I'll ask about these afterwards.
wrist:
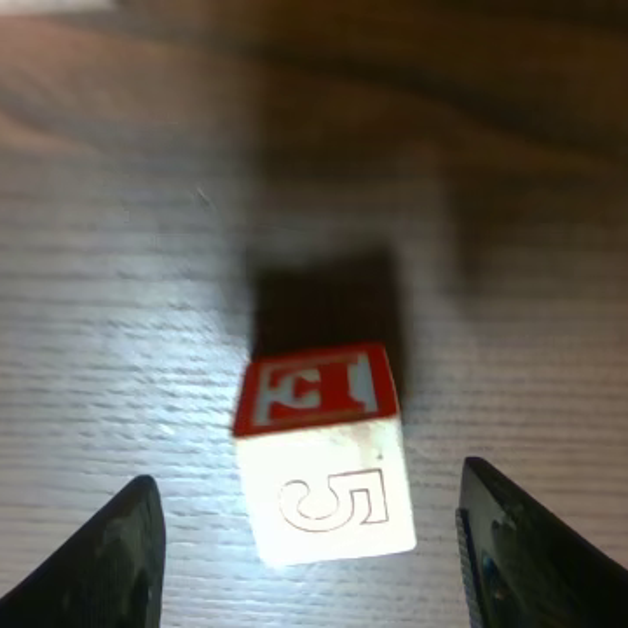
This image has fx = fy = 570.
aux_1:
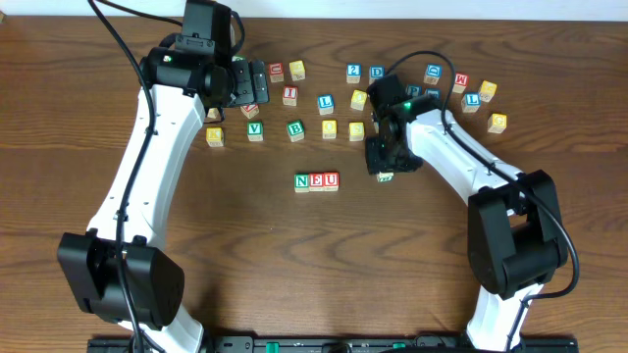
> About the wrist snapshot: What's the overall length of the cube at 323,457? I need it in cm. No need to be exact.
About 4 cm
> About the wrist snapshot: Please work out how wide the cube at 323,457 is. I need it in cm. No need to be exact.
About 3 cm
